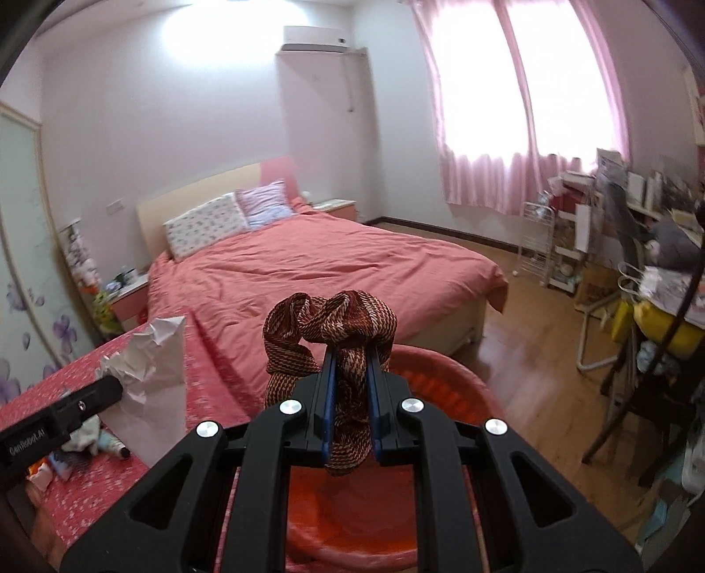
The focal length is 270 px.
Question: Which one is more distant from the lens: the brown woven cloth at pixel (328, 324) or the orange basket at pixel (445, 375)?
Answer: That would be the orange basket.

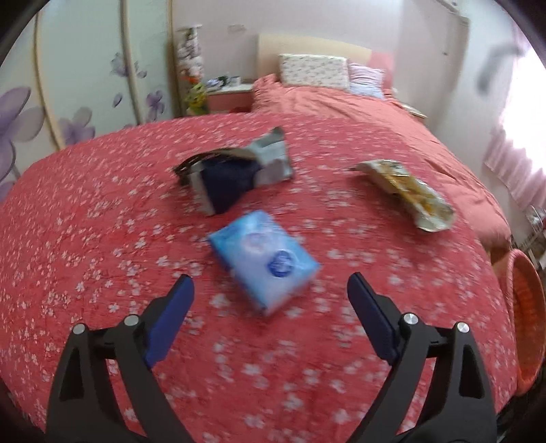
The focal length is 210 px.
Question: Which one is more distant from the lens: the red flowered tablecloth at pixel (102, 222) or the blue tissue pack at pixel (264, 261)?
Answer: That would be the red flowered tablecloth.

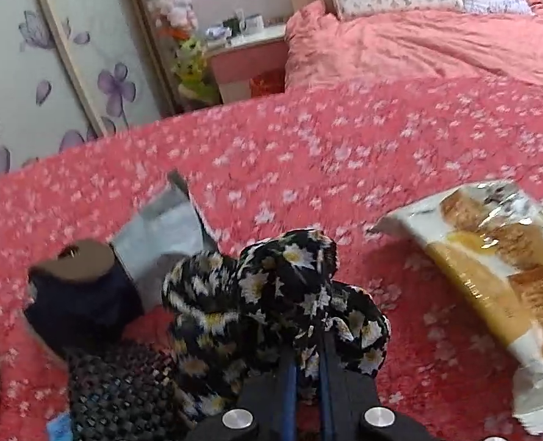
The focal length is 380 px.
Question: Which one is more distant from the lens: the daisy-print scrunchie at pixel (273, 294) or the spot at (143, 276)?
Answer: That would be the spot at (143, 276).

